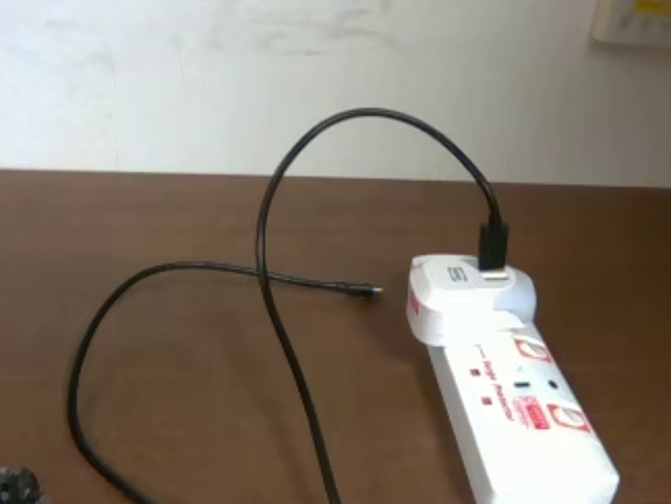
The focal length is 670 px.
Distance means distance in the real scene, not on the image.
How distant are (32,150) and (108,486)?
1.243 feet

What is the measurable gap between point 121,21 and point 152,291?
240mm

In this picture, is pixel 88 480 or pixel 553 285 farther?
pixel 553 285

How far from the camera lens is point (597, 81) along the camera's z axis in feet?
2.010

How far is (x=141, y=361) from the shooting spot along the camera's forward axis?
384 millimetres

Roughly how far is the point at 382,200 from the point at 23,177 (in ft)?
1.011

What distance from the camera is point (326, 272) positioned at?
0.483 metres

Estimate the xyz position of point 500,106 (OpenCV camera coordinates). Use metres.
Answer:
(0.152, -0.134, 0.614)

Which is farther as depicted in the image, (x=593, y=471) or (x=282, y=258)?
(x=282, y=258)

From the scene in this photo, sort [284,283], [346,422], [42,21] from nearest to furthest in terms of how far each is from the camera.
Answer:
[346,422] → [284,283] → [42,21]

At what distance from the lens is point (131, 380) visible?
1.212ft

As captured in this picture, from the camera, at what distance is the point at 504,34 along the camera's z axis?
583 millimetres

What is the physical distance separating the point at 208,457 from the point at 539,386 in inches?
6.72

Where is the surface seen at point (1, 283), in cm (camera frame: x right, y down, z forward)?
(-21.5, 2.0, 44.3)

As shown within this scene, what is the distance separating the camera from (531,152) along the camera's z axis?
2.099 ft

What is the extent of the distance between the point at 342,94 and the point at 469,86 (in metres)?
0.115

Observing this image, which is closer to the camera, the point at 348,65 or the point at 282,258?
the point at 282,258

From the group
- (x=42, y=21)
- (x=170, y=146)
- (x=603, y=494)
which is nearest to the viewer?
(x=603, y=494)

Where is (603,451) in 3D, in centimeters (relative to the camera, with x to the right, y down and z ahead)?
(12.9, 9.6, 31.4)

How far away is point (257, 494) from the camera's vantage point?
0.305 m

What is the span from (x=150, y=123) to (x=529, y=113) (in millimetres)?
342

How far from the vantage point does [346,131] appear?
2.014 ft

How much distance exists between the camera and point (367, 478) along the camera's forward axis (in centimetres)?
31.9
